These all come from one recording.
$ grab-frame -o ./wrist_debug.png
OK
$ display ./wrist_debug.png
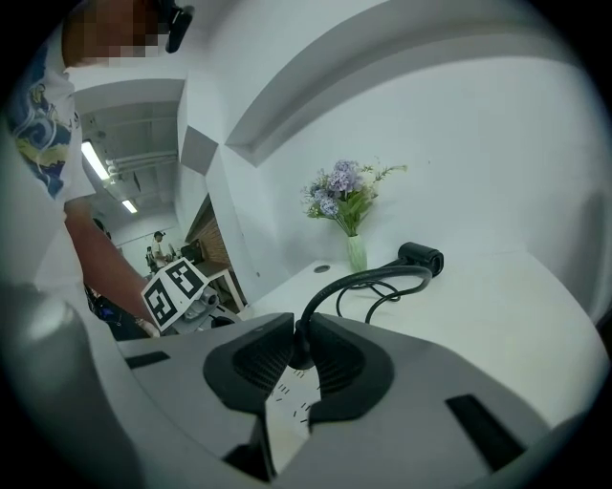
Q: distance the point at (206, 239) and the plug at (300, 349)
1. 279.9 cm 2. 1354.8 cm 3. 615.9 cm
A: 1. 279.9 cm
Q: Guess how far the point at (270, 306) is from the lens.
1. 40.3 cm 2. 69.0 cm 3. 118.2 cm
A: 1. 40.3 cm
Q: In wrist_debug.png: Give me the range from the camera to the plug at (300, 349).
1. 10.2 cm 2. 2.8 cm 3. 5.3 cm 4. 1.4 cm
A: 1. 10.2 cm
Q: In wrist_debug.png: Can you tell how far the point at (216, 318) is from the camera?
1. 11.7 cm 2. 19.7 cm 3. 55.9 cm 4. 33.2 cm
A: 2. 19.7 cm
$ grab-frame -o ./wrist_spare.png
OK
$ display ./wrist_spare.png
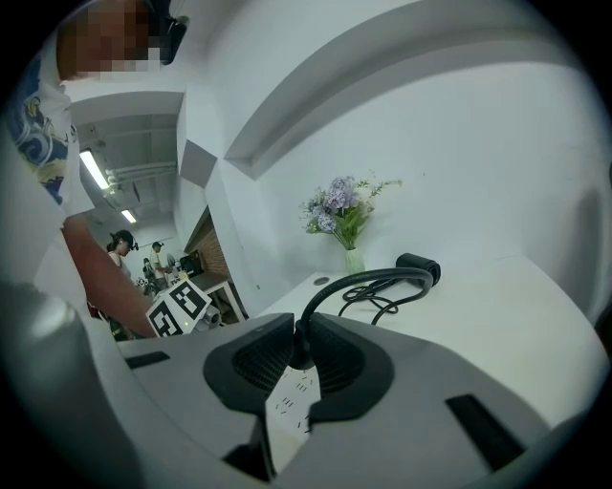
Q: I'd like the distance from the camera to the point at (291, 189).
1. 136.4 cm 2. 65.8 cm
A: 2. 65.8 cm
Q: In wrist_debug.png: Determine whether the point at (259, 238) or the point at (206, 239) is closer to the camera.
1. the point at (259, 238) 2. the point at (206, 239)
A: 1. the point at (259, 238)
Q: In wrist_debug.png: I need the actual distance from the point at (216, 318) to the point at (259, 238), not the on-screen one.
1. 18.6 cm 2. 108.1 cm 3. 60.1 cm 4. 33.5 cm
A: 3. 60.1 cm
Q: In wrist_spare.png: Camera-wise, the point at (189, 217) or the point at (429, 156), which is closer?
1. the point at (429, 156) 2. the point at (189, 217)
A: 1. the point at (429, 156)
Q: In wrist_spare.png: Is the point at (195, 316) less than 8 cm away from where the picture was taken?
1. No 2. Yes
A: 1. No
